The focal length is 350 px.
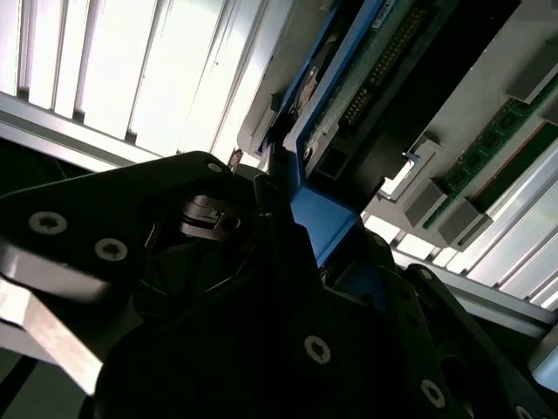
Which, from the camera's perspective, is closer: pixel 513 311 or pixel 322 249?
pixel 322 249

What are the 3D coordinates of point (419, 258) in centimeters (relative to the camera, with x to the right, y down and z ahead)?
(13.2, 4.7, 32.0)

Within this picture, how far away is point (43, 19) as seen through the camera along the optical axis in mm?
225

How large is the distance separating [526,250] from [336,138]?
0.962 feet

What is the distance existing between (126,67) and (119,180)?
189 mm

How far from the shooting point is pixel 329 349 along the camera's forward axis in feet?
0.22

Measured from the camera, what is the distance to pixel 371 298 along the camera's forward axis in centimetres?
10.0

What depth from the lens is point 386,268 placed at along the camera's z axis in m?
0.11

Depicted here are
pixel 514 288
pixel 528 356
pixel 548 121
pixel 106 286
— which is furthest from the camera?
pixel 528 356

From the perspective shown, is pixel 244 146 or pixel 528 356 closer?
pixel 244 146

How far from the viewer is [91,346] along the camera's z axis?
6.2 centimetres

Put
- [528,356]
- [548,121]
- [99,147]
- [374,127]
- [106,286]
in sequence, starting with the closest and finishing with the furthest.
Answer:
1. [106,286]
2. [374,127]
3. [548,121]
4. [99,147]
5. [528,356]

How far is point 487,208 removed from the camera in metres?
0.26

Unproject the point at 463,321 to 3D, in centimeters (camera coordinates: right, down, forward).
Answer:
(5.6, 3.5, 10.4)

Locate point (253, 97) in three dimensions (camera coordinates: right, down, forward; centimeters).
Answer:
(-1.8, -7.9, 24.8)

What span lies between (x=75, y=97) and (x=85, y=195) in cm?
21.6

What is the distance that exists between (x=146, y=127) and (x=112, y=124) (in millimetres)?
26

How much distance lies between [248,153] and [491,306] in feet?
0.97

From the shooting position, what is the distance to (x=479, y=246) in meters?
0.31

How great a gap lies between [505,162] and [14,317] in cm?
30.0

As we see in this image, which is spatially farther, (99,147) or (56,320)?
(99,147)

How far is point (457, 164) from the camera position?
0.849ft

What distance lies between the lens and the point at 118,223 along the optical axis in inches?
2.94
